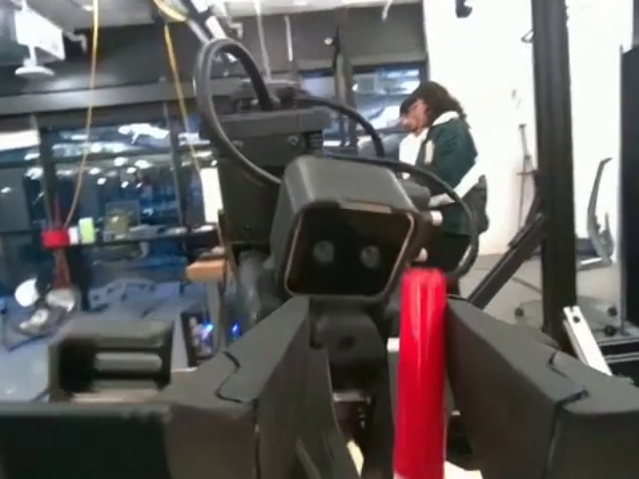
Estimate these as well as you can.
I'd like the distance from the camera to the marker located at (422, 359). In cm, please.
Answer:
In this image, the depth of the marker located at (422, 359) is roughly 9.3 centimeters.
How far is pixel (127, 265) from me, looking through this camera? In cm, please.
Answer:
In camera coordinates, pixel (127, 265) has a depth of 422.7 centimeters.
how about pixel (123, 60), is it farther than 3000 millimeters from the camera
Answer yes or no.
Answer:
yes
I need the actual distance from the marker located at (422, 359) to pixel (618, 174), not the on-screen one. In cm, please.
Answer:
In the real scene, the marker located at (422, 359) and pixel (618, 174) are separated by 317.3 centimeters, point to point.
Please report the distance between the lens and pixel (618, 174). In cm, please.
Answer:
Seen from the camera, pixel (618, 174) lies at a depth of 262.2 centimeters.
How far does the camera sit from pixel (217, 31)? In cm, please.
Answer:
The depth of pixel (217, 31) is 344.0 centimeters.
